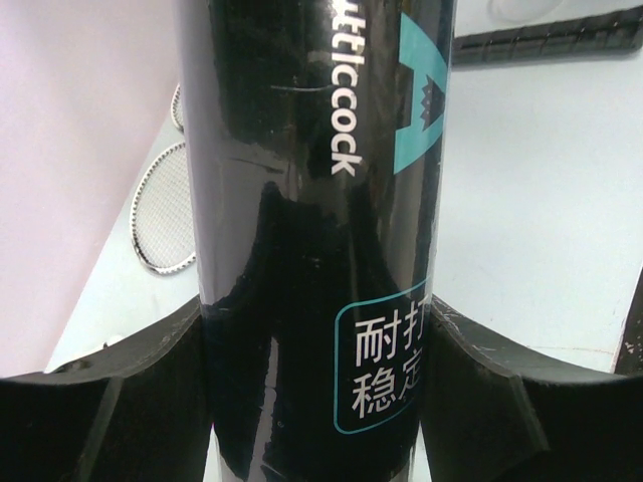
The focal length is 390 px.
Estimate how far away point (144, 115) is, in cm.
67.7
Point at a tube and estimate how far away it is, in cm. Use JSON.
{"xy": [313, 97], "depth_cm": 7.1}
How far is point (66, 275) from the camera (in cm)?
64.2
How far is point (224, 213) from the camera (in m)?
0.08
